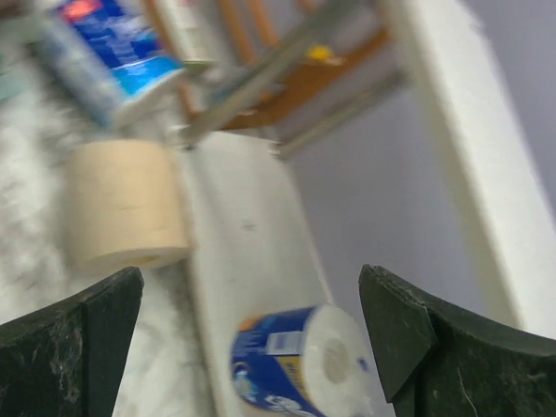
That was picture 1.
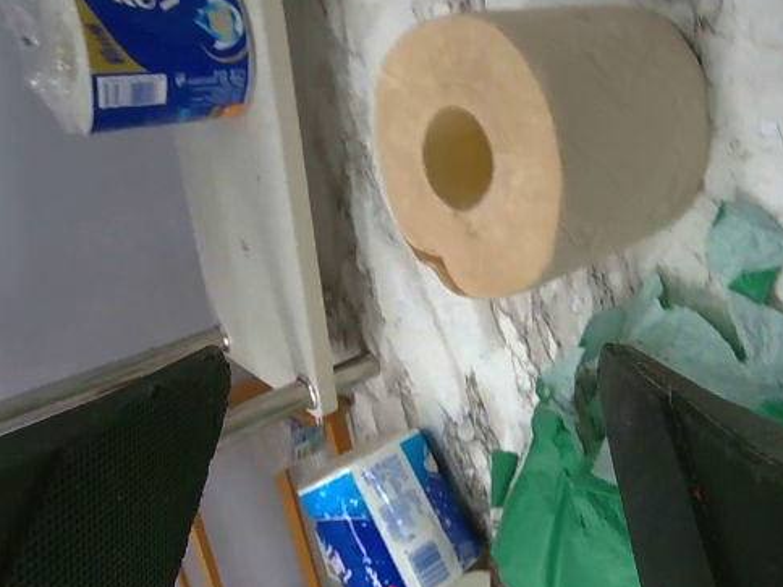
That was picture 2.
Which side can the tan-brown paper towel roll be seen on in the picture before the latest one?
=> left
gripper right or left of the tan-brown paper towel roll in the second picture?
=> left
